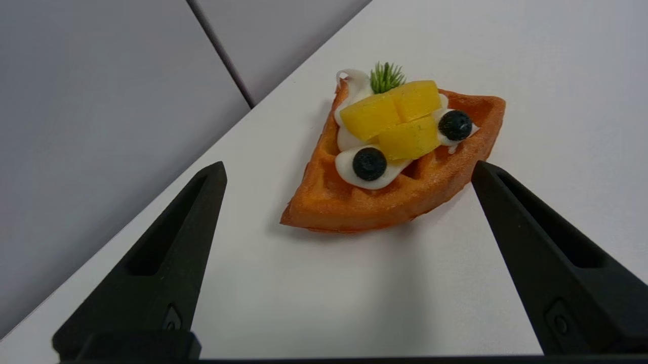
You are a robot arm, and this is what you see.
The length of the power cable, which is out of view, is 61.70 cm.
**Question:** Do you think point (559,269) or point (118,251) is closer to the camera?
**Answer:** Point (559,269).

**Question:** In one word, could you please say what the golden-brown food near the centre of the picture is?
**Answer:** Waffle

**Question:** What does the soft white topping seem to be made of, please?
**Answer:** Whipped cream

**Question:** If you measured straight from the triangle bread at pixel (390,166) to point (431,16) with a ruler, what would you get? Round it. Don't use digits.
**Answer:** Six inches.

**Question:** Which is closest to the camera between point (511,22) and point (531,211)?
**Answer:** Point (531,211).

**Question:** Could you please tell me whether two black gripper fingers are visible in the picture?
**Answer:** Yes, they are

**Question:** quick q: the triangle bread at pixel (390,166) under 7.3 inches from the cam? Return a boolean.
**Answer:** True

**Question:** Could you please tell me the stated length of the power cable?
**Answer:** 61.70 cm

